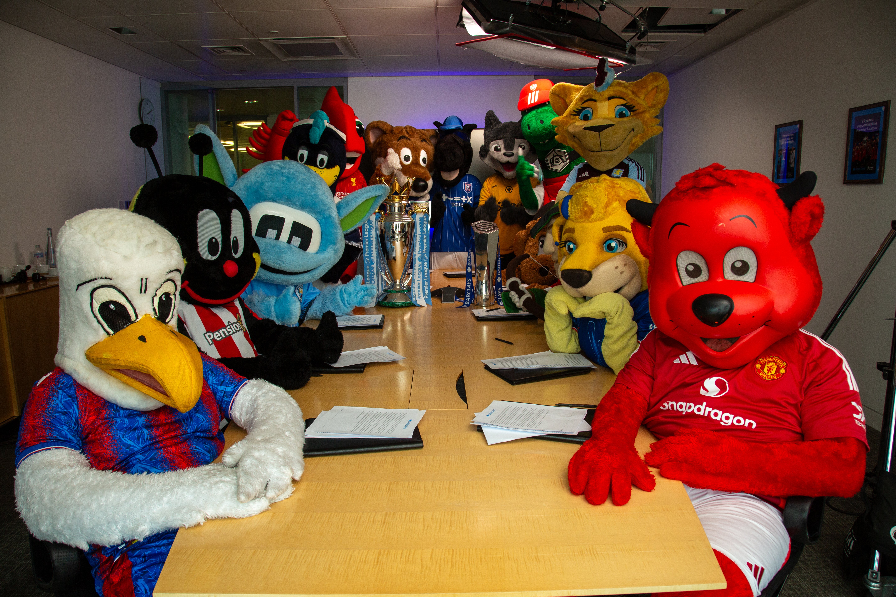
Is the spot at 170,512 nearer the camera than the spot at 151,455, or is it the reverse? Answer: The spot at 170,512.
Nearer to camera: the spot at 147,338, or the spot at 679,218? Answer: The spot at 147,338.
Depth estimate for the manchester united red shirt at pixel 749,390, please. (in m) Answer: About 1.96 metres.
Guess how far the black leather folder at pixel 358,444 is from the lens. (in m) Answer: About 1.86 metres.
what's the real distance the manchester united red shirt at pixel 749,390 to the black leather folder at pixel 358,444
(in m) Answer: About 1.19 metres.
